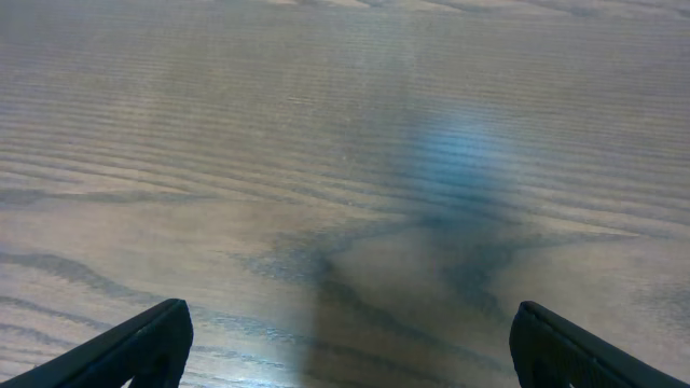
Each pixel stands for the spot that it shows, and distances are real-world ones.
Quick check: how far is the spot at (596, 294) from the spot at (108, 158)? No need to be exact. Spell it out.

Thirty-one centimetres

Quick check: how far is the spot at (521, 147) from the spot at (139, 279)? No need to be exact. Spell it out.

Twenty-five centimetres

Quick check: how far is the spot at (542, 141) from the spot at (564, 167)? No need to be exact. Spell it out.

Two centimetres

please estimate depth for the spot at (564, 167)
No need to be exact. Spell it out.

Twenty-two centimetres

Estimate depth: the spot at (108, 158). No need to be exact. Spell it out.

Twenty-four centimetres

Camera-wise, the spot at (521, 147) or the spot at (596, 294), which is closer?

The spot at (596, 294)

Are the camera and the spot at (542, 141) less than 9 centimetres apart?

No

